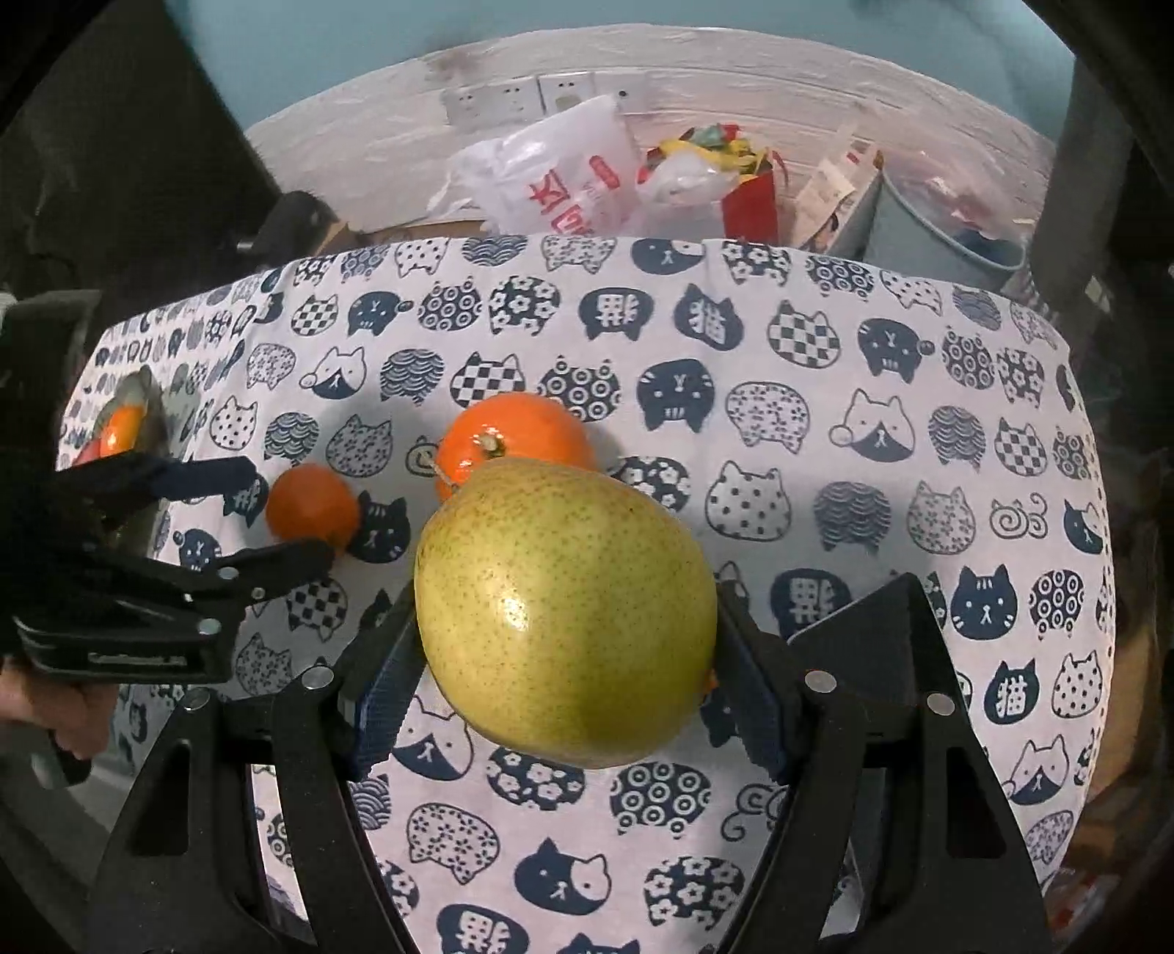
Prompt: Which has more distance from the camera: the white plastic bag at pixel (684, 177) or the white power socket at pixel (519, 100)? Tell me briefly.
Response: The white power socket lies farther out.

